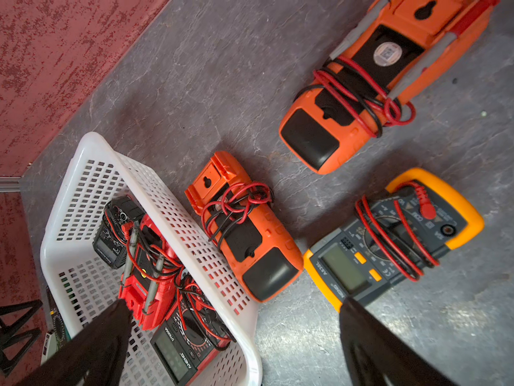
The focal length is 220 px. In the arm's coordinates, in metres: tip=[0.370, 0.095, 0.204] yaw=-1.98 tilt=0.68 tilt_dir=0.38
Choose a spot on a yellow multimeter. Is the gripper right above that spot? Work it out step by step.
Yellow multimeter: at (368, 255)
Where the gripper would land: (311, 233)
Offset right in the picture ≈ 0.056 m
Offset up in the picture ≈ -0.007 m
Picture right, in the arm's axes = (cos(yaw), sin(yaw)) = (cos(-1.98), sin(-1.98)) = (-0.398, -0.917)
Picture up, in the arm's axes = (-sin(yaw), cos(yaw)) = (0.917, -0.398)
Move = offset right * picture right + offset up * picture up = 0.056 * (-0.398, -0.917) + (-0.007) * (0.917, -0.398) = (-0.029, -0.049) m
Goal = tip + move = (0.370, 0.095) + (-0.029, -0.049) = (0.341, 0.046) m
Length of the move = sqrt((-0.029)^2 + (-0.049)^2) = 0.057 m
Lined up (within 0.02 m)? 0.057 >= 0.02, so no
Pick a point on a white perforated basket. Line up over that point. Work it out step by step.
White perforated basket: at (103, 173)
Where the gripper would land: (311, 233)
Offset right in the picture ≈ -0.300 m
Offset up in the picture ≈ 0.071 m
Picture right, in the arm's axes = (cos(yaw), sin(yaw)) = (cos(-1.98), sin(-1.98)) = (-0.398, -0.917)
Picture up, in the arm's axes = (-sin(yaw), cos(yaw)) = (0.917, -0.398)
Move = offset right * picture right + offset up * picture up = -0.300 * (-0.398, -0.917) + 0.071 * (0.917, -0.398) = (0.185, 0.247) m
Goal = tip + move = (0.370, 0.095) + (0.185, 0.247) = (0.555, 0.342) m
Length of the move = sqrt(0.185^2 + 0.247^2) = 0.309 m
Already lined up (within 0.02 m)? 0.309 >= 0.02, so no
